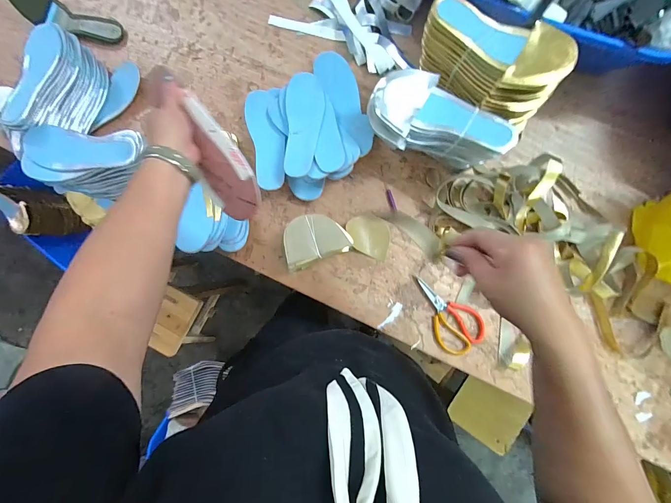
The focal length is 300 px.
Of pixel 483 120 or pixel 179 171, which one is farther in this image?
pixel 483 120

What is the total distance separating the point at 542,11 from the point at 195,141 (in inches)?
26.61

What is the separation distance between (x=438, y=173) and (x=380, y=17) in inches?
16.29

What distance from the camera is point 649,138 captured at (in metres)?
0.70

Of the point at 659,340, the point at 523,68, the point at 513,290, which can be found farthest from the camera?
the point at 659,340

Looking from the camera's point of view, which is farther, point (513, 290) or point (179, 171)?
point (179, 171)

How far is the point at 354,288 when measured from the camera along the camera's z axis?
2.251ft

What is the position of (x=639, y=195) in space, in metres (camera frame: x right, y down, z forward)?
(0.694, -0.128, 0.688)

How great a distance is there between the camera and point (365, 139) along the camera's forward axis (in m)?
0.65

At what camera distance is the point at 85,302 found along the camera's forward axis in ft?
0.93

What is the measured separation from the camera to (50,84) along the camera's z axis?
24.80 inches

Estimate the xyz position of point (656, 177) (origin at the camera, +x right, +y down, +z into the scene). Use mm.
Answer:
(737, -169, 692)

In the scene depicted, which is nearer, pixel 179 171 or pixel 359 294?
pixel 179 171

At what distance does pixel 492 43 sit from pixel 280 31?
50.3cm

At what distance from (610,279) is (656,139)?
35.3 cm

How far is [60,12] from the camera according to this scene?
0.74 metres

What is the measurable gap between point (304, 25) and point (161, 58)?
0.37m

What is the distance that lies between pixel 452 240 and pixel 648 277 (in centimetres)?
63.0

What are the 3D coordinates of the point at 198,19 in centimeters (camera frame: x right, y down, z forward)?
(-35.0, -59.3, 77.0)

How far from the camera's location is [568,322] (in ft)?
0.84

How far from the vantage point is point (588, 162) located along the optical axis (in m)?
0.71

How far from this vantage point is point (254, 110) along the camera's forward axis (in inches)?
27.80

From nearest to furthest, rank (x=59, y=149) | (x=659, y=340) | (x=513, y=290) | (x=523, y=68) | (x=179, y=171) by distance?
(x=513, y=290) < (x=179, y=171) < (x=523, y=68) < (x=59, y=149) < (x=659, y=340)
